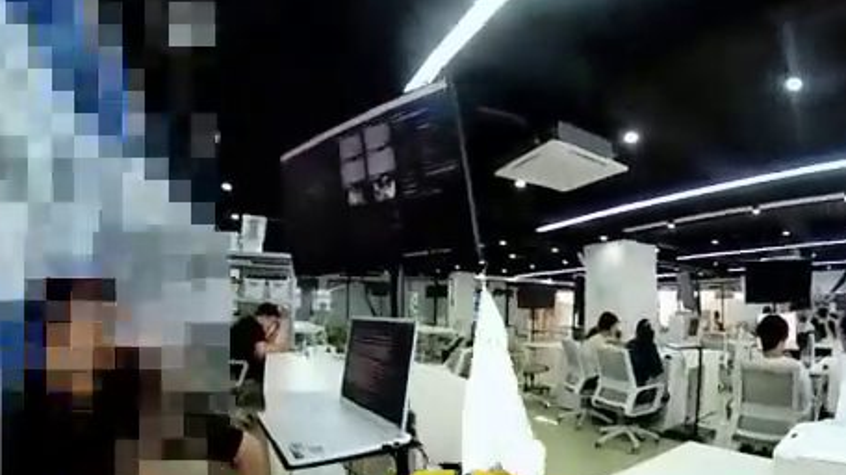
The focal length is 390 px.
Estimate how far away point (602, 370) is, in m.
3.218
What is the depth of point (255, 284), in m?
4.319
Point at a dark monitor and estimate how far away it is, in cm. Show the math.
Pixel: (377, 364)
Endpoints: (372, 412), (384, 320)
Size in the image = √((384 − 372)² + (412 − 320)²) = 93 px
Actual size ≈ 21.6 cm
Depth = focal length × actual size ÷ size in the image = 390 × 21.6 ÷ 93 = 90.6 cm
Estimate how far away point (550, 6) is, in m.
1.799
